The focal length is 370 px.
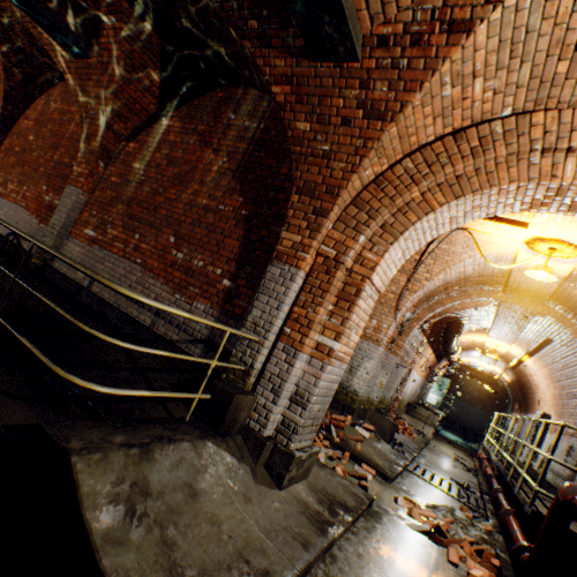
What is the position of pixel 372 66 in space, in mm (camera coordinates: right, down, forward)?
(816, -2211, 3727)

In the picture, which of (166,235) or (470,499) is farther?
(470,499)

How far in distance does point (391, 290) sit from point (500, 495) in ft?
15.7

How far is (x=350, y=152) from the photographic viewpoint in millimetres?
4177

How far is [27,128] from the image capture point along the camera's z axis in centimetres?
871

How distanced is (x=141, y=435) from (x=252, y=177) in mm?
3762

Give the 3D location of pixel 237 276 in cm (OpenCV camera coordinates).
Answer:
(-71, -17, 496)

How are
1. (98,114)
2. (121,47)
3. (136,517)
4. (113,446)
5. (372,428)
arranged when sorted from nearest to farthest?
1. (136,517)
2. (113,446)
3. (121,47)
4. (98,114)
5. (372,428)

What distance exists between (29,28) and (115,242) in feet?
14.9

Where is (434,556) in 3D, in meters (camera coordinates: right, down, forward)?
(1.78, 3.31, 4.77)

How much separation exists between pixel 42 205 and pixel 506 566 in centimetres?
1012

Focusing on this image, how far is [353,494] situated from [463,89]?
4.97 meters

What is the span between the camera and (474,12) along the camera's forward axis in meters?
3.07

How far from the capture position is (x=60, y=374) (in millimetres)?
2624

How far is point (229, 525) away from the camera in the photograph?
2904mm

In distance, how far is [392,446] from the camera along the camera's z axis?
9.53m

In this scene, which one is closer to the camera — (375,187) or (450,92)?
(450,92)

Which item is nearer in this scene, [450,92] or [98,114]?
[450,92]

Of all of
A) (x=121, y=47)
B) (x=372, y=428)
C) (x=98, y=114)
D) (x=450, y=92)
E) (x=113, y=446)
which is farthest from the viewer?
(x=372, y=428)

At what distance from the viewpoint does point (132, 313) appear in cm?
555

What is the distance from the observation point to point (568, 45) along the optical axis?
3.27 m

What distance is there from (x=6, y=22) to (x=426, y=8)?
8509mm

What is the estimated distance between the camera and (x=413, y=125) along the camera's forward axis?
3985 millimetres
